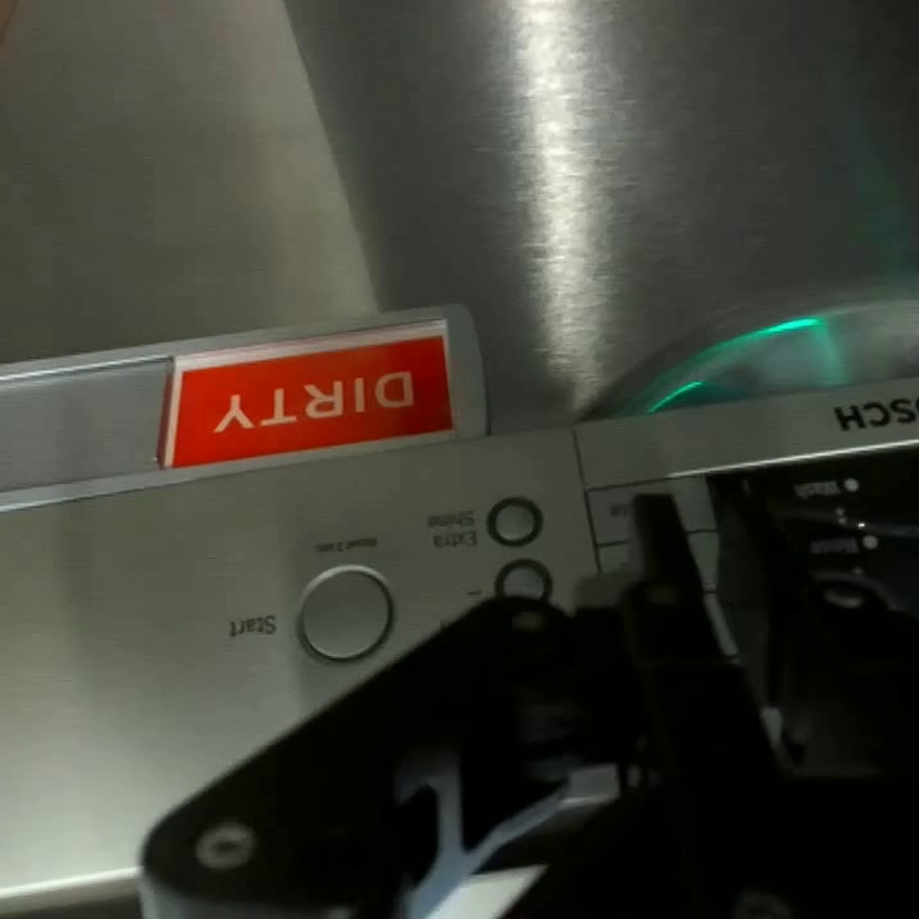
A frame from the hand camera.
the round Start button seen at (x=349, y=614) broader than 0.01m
Yes.
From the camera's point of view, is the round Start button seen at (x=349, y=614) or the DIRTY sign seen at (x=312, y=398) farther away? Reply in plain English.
The more distant is the DIRTY sign.
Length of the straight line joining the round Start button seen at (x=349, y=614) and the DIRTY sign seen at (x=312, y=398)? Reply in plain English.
It's about 0.071m.
